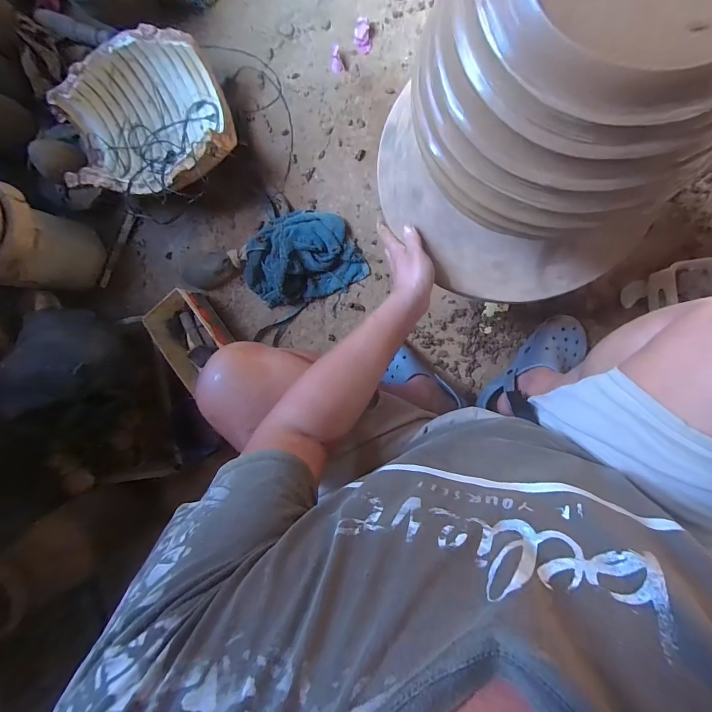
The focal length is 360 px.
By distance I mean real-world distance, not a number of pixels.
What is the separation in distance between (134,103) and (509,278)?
90.5 centimetres

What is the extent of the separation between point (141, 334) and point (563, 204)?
86.5cm

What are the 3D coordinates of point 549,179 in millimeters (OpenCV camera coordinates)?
(158, -145, 280)

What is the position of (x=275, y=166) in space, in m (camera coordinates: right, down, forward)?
(-0.187, -0.447, 0.822)

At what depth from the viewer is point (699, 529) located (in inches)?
13.35

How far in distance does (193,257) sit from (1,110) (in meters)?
0.49

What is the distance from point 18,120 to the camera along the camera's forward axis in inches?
32.21

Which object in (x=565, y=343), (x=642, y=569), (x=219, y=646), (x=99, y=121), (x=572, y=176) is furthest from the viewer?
(x=99, y=121)

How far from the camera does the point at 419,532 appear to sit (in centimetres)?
24.7

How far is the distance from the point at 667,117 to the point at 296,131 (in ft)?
2.57

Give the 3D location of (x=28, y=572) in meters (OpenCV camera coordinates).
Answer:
(-0.677, 0.444, 0.777)

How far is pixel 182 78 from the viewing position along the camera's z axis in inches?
30.38

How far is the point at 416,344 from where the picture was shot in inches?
32.12

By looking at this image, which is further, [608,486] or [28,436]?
[28,436]

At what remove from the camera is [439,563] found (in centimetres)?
22.4

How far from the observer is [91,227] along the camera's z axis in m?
0.89

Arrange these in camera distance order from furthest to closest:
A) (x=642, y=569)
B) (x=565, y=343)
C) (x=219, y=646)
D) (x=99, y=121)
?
(x=99, y=121)
(x=565, y=343)
(x=642, y=569)
(x=219, y=646)

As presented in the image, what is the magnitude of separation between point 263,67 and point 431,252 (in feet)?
2.21

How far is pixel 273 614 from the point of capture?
0.20 metres

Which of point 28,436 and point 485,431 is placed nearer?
point 485,431

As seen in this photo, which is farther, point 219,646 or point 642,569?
point 642,569

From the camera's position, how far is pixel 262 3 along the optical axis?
0.80 metres

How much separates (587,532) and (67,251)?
1.08m
